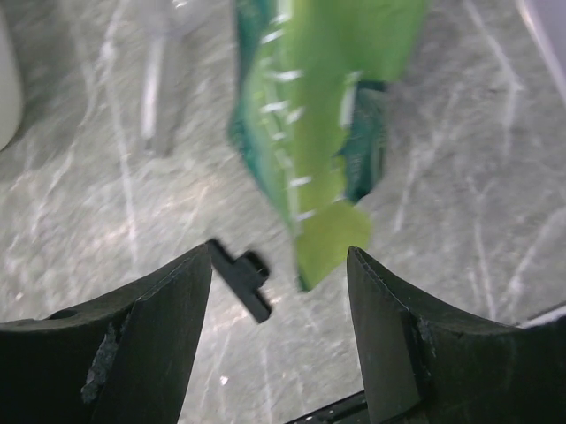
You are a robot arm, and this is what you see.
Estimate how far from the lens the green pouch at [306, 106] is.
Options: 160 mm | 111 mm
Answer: 160 mm
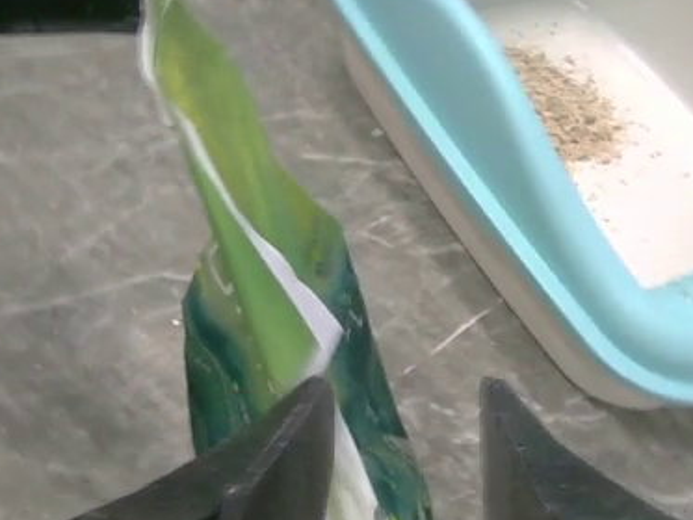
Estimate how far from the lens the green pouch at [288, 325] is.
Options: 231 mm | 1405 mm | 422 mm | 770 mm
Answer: 231 mm
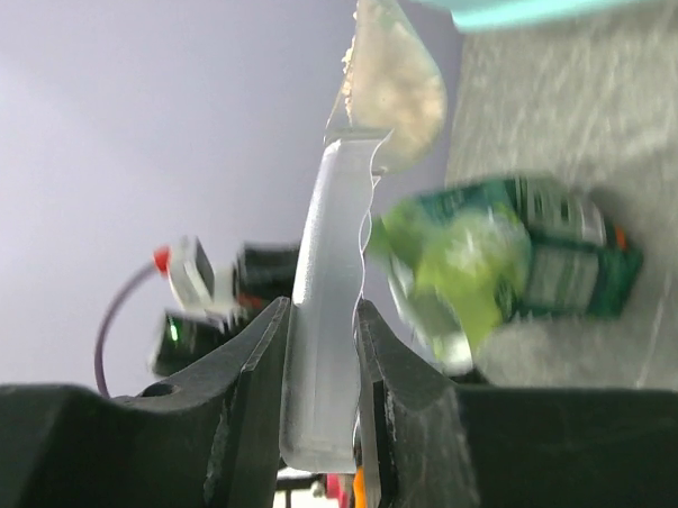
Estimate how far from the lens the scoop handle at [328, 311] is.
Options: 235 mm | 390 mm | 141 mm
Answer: 141 mm
